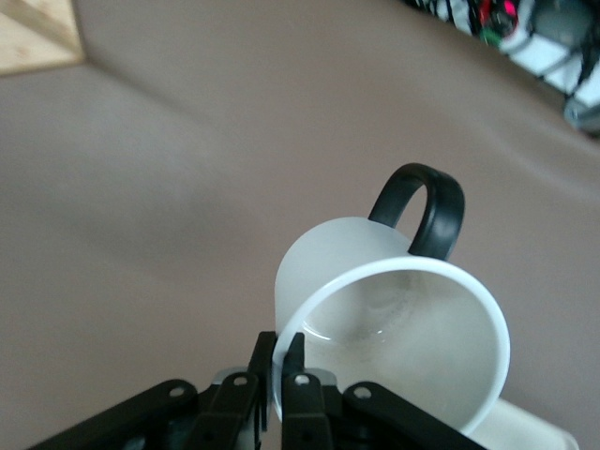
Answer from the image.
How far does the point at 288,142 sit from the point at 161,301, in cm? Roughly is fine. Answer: Approximately 25 centimeters.
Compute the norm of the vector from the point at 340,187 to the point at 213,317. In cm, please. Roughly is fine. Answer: Approximately 23 centimeters.
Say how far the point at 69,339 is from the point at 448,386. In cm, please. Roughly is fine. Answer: Approximately 44 centimeters.
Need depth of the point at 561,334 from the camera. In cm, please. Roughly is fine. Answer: Approximately 49 centimeters.
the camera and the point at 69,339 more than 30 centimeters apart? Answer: Yes.
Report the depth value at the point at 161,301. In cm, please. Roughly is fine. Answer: Approximately 44 centimeters.
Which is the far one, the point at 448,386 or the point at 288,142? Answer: The point at 288,142.
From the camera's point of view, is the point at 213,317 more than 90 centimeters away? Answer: No.
